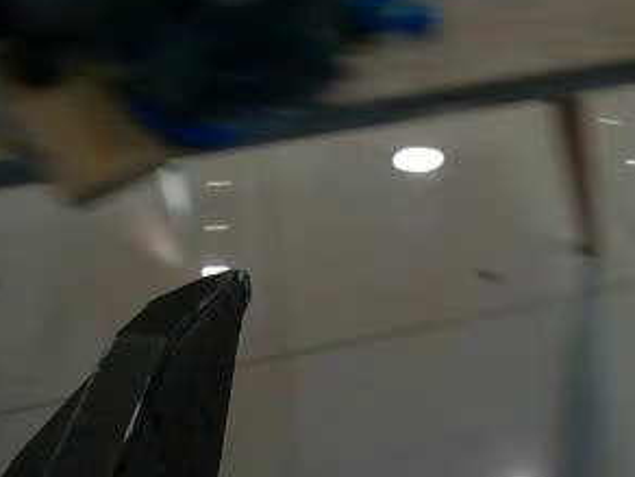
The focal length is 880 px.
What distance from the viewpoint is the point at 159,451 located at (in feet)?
0.274

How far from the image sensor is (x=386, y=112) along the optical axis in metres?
0.366

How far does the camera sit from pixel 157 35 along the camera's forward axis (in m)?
0.352

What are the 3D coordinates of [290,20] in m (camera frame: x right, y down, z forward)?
(-0.010, -0.086, 0.348)

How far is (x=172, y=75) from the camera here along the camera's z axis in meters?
0.349

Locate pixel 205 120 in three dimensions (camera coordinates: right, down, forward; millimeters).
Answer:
(-43, -47, 355)

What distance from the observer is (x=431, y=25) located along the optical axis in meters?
0.392

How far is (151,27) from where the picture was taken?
1.160ft

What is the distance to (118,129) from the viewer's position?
0.351 meters

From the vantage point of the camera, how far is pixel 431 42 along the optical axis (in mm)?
383

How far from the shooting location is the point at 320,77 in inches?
14.47
